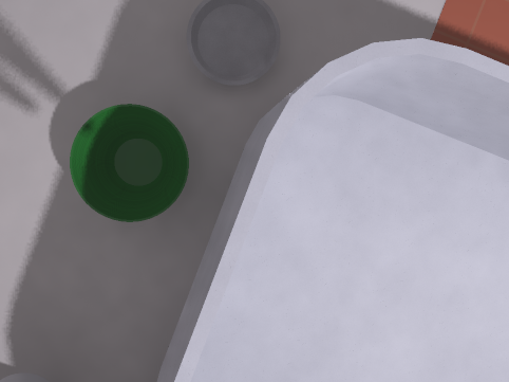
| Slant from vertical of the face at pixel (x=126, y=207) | 33° |
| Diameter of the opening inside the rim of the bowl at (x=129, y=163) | 3.1 inches |
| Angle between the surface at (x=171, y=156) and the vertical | 34° |
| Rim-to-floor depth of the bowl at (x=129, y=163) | 1.3 inches |
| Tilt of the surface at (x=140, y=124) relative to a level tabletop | 56° |
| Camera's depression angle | 83° |
